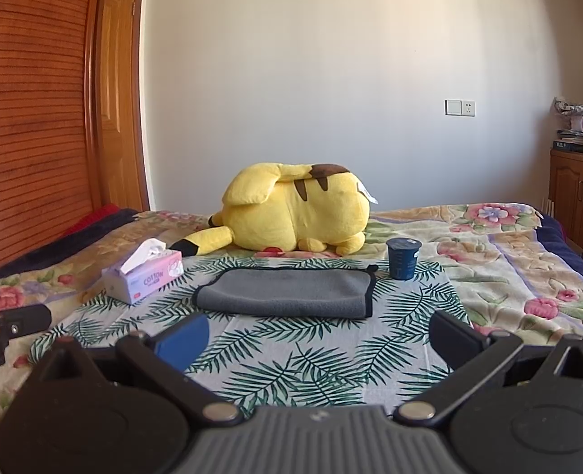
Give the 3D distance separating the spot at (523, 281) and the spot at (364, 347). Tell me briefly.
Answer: Roughly 40.0 cm in a straight line.
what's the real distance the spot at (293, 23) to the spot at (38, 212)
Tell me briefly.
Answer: Roughly 151.6 cm in a straight line.
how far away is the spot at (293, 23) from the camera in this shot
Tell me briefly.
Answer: Somewhere near 153.5 cm.
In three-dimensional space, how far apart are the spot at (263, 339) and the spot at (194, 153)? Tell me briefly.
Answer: Somewhere around 167.7 cm.
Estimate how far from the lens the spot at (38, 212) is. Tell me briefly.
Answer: Depth: 74.9 cm.
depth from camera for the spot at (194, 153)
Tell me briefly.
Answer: About 188.9 cm.
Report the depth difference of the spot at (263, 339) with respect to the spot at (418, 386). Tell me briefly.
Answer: Around 11.6 cm deeper.
